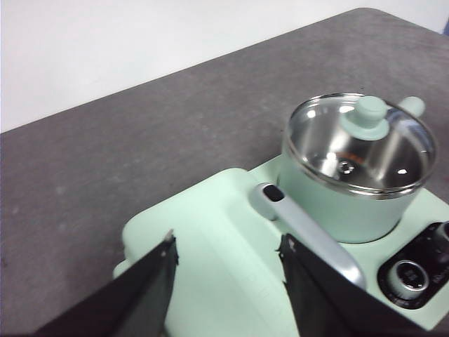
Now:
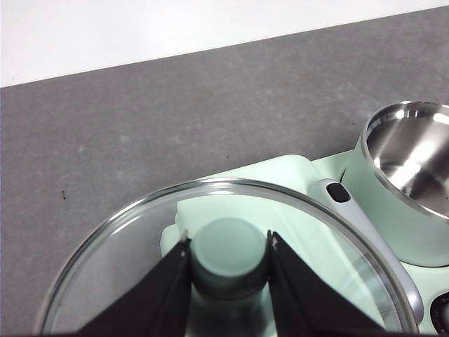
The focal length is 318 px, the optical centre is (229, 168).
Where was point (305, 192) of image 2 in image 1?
[245, 199]
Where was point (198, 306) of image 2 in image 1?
moved
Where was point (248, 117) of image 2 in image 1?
[185, 143]
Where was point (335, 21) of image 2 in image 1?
[247, 42]
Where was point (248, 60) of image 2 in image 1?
[174, 90]
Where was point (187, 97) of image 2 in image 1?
[120, 135]
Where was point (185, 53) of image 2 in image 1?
[111, 93]
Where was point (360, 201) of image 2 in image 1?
[296, 198]
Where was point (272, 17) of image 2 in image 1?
[189, 48]
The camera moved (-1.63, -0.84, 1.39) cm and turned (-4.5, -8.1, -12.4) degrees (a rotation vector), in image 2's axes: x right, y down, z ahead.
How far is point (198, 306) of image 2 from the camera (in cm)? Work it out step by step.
Match in image 1: it moved, so can't triangulate
Depth by eye ≈ 11.6 cm
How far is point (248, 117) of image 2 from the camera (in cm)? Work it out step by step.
Match in image 1: (185, 143)
Lens distortion: small
Without the rotation = (185, 143) rotated by (4.5, 8.1, 12.4) degrees = (239, 114)
Parallax in x = 239 − 248 = -9 px, too small to triangulate
Depth by eye ≈ 54.1 cm
